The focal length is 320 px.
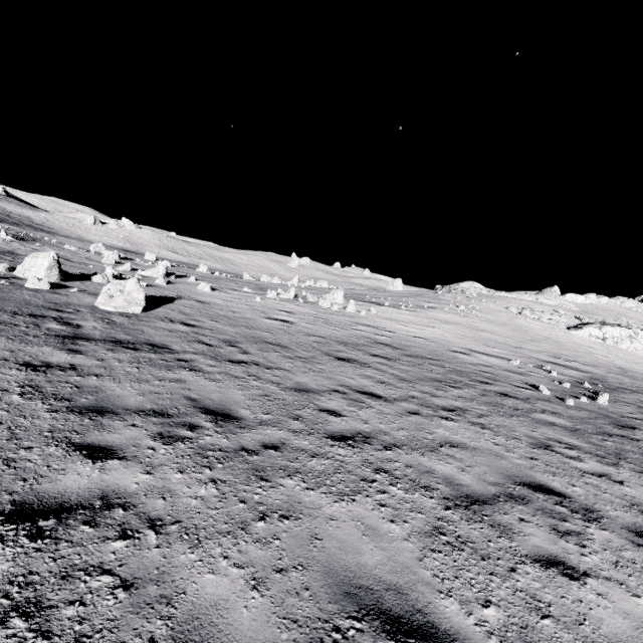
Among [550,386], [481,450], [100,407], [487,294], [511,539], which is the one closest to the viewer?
[511,539]

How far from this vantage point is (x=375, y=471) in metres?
4.99

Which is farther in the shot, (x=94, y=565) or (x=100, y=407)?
(x=100, y=407)

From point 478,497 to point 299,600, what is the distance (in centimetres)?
335

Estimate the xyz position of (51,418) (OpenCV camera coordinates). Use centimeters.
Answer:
(-380, 137, 453)

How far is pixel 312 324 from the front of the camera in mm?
17312

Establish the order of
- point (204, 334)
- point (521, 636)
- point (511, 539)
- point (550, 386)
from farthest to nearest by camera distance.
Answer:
1. point (550, 386)
2. point (204, 334)
3. point (511, 539)
4. point (521, 636)

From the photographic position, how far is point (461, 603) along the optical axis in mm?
3098

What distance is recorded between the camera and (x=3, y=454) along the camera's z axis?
3662 mm

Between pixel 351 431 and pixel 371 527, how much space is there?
93.6 inches

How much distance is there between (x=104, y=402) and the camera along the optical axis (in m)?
5.27

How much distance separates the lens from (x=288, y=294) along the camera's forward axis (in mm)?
25359

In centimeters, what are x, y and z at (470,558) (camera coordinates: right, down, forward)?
(171, 271, 369)

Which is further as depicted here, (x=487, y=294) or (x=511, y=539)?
(x=487, y=294)

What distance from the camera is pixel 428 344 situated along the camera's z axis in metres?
17.9

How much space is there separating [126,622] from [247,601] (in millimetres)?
884

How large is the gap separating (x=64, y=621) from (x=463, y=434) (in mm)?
7021

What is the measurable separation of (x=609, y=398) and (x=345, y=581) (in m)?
16.4

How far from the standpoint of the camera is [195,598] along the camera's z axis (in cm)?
260

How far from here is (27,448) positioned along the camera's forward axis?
3842mm

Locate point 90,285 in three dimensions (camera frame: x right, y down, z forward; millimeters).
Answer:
(-11116, -1720, 15500)

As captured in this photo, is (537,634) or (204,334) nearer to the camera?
(537,634)

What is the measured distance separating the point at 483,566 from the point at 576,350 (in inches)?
1305
